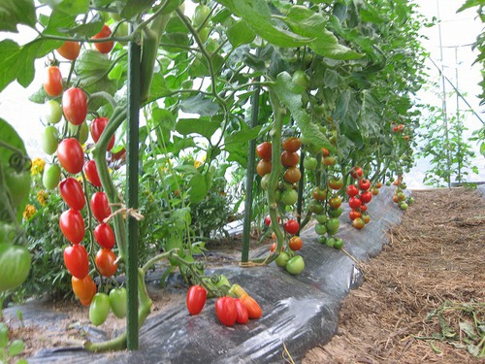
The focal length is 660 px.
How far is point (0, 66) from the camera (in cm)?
77.2
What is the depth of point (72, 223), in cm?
86.9
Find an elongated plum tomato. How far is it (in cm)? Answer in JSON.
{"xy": [75, 105], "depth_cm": 82.6}
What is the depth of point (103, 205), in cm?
96.8
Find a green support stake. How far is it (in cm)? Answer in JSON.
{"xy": [132, 193], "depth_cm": 95.9}
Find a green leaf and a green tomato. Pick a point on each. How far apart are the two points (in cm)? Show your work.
Green leaf: pixel (317, 33), depth ~ 89.7 cm
Green tomato: pixel (99, 309), depth ~ 94.4 cm
Offset across the image ~ 49.4 cm
Depth offset = 94.4 - 89.7 = 4.7 cm
Straight-line distance = sqrt(offset across the image**2 + depth offset**2) = sqrt(49.4**2 + 4.7**2) = 49.6 cm
